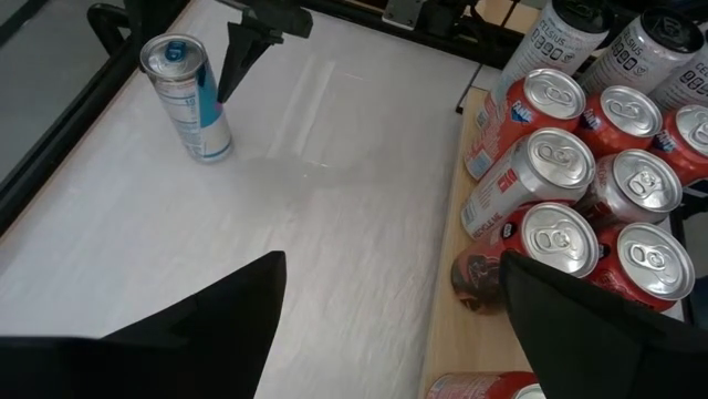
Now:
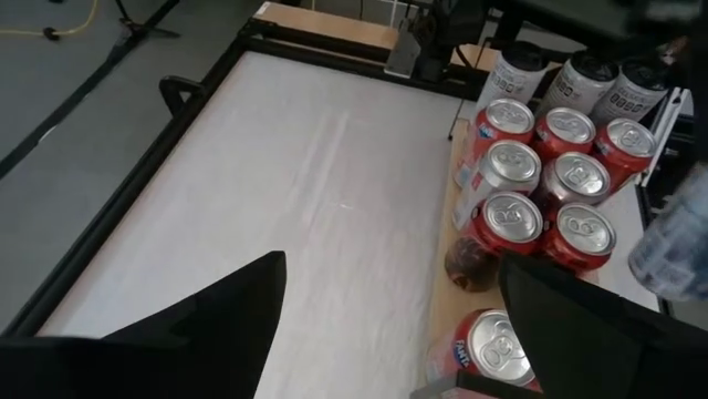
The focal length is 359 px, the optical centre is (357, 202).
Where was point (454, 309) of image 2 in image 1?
[460, 335]
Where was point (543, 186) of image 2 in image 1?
[593, 192]
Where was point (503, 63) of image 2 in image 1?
[554, 19]
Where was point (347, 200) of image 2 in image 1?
[331, 182]
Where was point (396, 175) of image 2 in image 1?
[392, 153]
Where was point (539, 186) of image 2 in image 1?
[587, 192]
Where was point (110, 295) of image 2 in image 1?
[11, 300]
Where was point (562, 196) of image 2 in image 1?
[618, 210]
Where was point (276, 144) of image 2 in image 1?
[243, 105]
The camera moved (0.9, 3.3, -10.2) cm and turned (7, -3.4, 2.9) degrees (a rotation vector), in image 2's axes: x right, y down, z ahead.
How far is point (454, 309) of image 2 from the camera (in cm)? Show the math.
Same point in image 1: (460, 335)
Lens distortion: small
Corrected for the turn = (460, 335) rotated by (-7, 3.4, -2.9) degrees = (498, 384)
Disparity in y = 384 - 309 = 75 px
Pixels from centre = 384 - 202 = 182 px
Depth = (focal length * move down - pixels from centre * move ahead) / disparity = (359 * 3.3 - 182 * (-10.2)) / 75 = (1184.7 - (-1856.4)) / 75 = 3041.1 / 75 = 40.5 cm
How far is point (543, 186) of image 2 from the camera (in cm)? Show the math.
Same point in image 1: (593, 192)
Lens distortion: small
Corrected for the turn = (593, 192) rotated by (-7, 3.4, -2.9) degrees = (626, 223)
Disparity in x = 626 - 543 = 83 px
Pixels from centre = 626 - 357 = 269 px
Depth = (focal length * move right - pixels from centre * move ahead) / disparity = (359 * 0.9 - 269 * (-10.2)) / 83 = (323.1 - (-2743.8)) / 83 = 3066.9 / 83 = 37.0 cm
